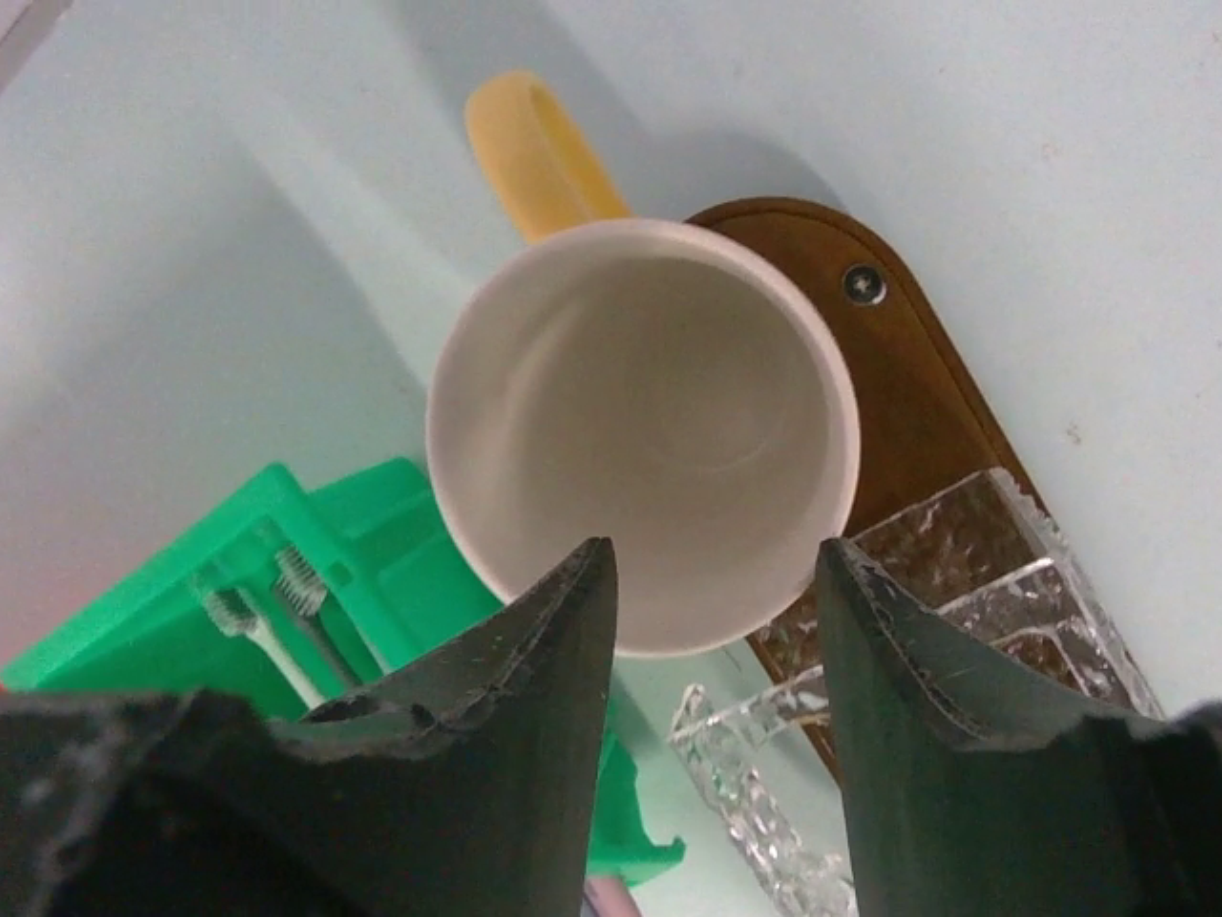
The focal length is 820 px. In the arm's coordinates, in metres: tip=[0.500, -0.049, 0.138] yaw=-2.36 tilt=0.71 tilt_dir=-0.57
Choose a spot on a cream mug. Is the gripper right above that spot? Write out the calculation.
Cream mug: at (695, 428)
Where the gripper would land: (789, 440)
Error right in the image ≈ -0.024 m
Error up in the image ≈ 0.008 m
Image right, in the arm's axes = (cos(yaw), sin(yaw)) = (cos(-2.36), sin(-2.36)) = (-0.710, -0.704)
Image up, in the arm's axes = (-sin(yaw), cos(yaw)) = (0.704, -0.710)
Move = error right × image right + error up × image up = -0.024 × (-0.710, -0.704) + 0.008 × (0.704, -0.710) = (0.023, 0.011) m
Goal = tip + move = (0.500, -0.049) + (0.023, 0.011) = (0.523, -0.038) m
Length of the move = √(0.023² + 0.011²) = 0.025 m
Lined up (within 0.02 m)? 0.025 ≥ 0.02, so no
